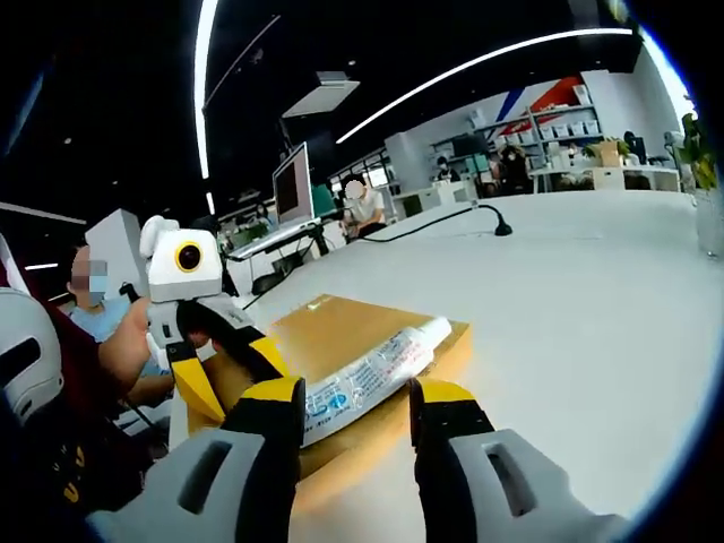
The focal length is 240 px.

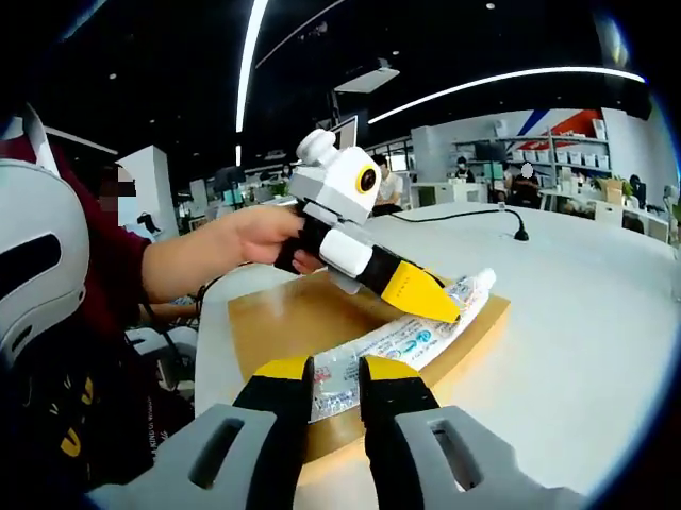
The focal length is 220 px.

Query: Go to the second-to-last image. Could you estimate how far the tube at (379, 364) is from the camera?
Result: It's 13.0 cm away.
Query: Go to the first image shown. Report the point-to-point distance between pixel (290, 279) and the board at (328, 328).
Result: Estimated: 41.9 cm.
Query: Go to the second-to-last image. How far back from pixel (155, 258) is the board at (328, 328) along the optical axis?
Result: The board at (328, 328) sits 8.5 cm further back.
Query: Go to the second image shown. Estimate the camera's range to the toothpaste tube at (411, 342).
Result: Roughly 12.6 cm.
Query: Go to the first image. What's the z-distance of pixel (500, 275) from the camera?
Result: 27.2 cm or so.
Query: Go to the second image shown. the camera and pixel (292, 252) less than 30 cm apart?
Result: yes
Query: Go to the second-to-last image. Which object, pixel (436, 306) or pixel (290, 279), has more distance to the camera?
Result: Pixel (290, 279) is further away.
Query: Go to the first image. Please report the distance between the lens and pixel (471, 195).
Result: Roughly 378.4 cm from the viewpoint.
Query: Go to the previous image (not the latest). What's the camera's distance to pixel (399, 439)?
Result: Depth: 11.9 cm.
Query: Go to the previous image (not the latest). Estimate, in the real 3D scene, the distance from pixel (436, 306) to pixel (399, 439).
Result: Around 16.9 cm, point to point.
